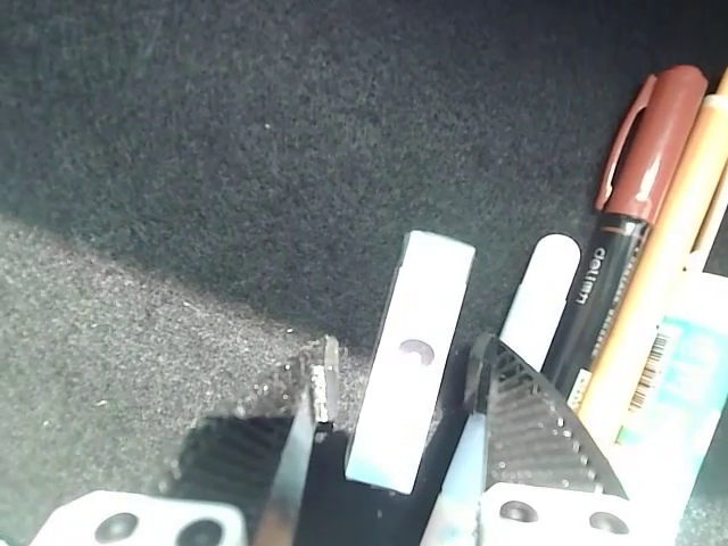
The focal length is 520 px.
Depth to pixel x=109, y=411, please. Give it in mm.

Its depth is about 140 millimeters.

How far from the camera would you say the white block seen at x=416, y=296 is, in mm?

I'd estimate 135 millimeters.

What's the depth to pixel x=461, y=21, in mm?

Roughly 142 millimeters from the viewpoint.

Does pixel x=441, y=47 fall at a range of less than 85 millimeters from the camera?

No

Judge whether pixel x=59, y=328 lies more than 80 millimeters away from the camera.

Yes

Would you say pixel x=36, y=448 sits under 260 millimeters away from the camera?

Yes

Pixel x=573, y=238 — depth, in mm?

It's 143 millimeters away.

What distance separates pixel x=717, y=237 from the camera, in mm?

Approximately 144 millimeters.

